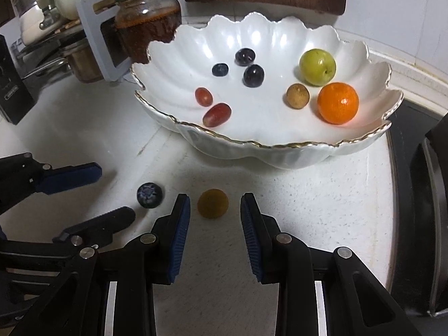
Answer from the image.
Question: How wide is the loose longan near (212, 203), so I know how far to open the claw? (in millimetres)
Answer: 24 millimetres

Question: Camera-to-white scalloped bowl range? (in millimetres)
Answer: 112 millimetres

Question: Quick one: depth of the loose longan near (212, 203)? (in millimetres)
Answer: 145 millimetres

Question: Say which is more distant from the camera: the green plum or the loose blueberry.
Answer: The green plum

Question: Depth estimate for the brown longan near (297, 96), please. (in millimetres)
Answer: 200 millimetres

